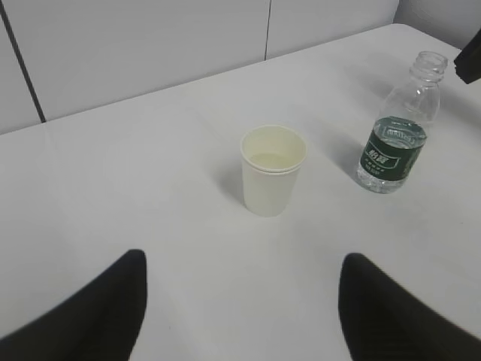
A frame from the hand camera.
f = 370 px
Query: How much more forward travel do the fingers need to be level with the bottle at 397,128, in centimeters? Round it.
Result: 30 cm ahead.
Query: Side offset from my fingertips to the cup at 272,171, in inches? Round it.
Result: Should be 1 in to the right.
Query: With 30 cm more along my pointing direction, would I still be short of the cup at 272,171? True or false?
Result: False.
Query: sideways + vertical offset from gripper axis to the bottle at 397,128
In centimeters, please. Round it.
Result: Move the gripper 17 cm to the right and 4 cm down.
